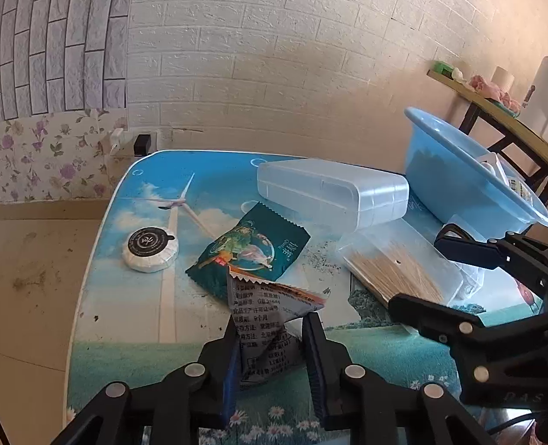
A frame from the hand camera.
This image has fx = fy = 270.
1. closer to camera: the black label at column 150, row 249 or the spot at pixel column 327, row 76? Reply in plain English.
In the depth comparison of the black label at column 150, row 249 and the spot at pixel column 327, row 76, the closer one is the black label at column 150, row 249.
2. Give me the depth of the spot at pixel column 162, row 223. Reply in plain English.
The spot at pixel column 162, row 223 lies at roughly 0.186m from the camera.
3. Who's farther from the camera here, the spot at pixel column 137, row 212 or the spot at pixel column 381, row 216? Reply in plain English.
As for the spot at pixel column 137, row 212 and the spot at pixel column 381, row 216, the farther away is the spot at pixel column 137, row 212.
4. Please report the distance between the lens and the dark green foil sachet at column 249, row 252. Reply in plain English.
The z-distance from the camera to the dark green foil sachet at column 249, row 252 is 0.163m.
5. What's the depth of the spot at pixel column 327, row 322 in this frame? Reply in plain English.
The z-distance from the camera to the spot at pixel column 327, row 322 is 0.150m.
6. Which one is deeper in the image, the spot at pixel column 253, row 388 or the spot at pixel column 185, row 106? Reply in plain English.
Of the pair the spot at pixel column 185, row 106 and the spot at pixel column 253, row 388, the one farther out is the spot at pixel column 185, row 106.
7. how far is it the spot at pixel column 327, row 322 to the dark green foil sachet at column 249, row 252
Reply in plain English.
From the spot at pixel column 327, row 322 to the dark green foil sachet at column 249, row 252 it is 0.064m.
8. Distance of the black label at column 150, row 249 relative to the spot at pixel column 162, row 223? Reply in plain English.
As the crow flies, the spot at pixel column 162, row 223 to the black label at column 150, row 249 is 0.035m.
